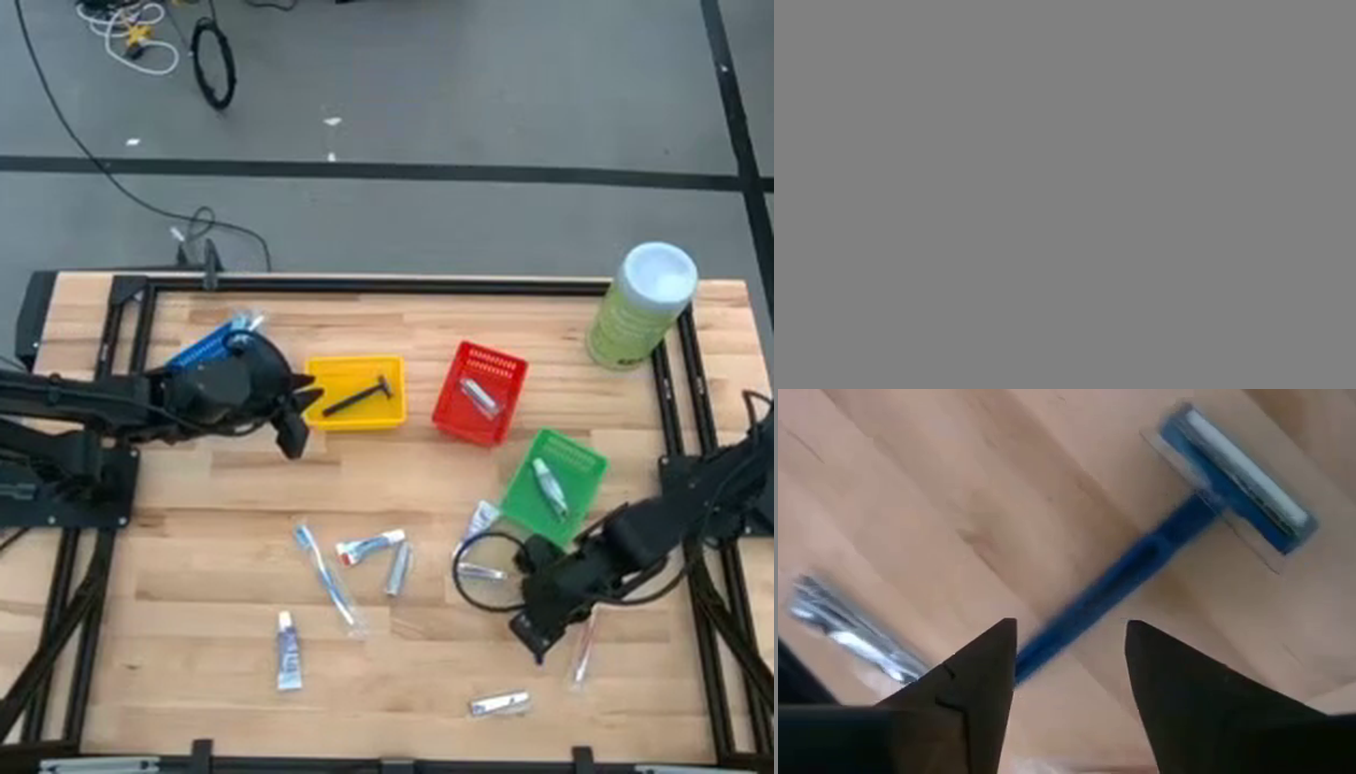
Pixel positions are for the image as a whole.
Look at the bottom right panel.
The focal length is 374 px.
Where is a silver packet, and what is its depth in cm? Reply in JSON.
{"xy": [853, 630], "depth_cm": 17.2}
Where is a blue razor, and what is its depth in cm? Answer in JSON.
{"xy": [1185, 522], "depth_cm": 10.1}
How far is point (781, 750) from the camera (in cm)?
3.4
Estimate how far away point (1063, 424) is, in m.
0.107
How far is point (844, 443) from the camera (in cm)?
14.2
